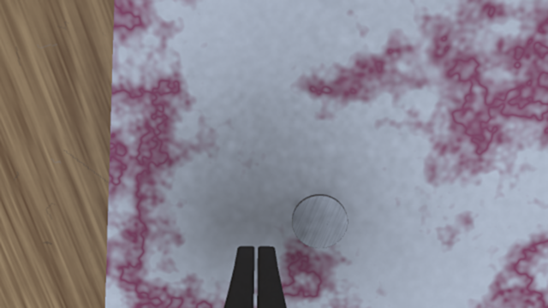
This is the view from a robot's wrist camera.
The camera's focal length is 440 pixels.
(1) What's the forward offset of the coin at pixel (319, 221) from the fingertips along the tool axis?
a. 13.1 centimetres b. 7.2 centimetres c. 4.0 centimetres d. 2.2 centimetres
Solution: c
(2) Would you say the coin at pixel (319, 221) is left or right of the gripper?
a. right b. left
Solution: a
